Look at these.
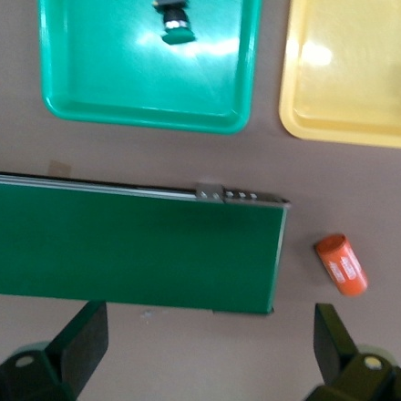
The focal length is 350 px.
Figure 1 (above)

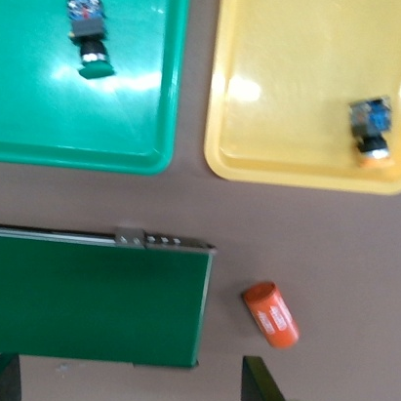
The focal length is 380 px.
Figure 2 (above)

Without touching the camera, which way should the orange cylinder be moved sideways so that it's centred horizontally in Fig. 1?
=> left
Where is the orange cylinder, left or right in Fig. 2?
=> right
